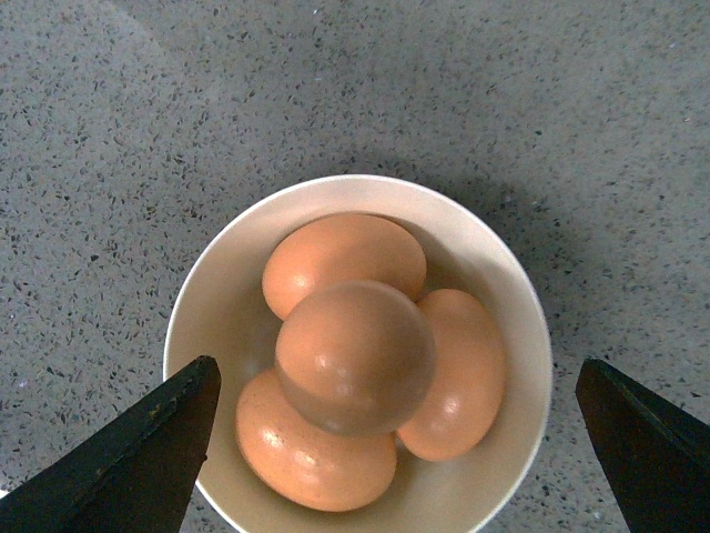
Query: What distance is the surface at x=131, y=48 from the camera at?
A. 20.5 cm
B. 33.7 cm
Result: A
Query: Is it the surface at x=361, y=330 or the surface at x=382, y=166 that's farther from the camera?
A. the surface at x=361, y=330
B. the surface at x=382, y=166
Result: B
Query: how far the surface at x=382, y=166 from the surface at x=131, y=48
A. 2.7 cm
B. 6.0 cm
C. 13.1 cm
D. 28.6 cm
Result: C
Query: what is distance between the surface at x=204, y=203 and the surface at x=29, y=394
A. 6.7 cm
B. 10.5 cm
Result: B
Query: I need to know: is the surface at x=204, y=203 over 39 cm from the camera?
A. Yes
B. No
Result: B
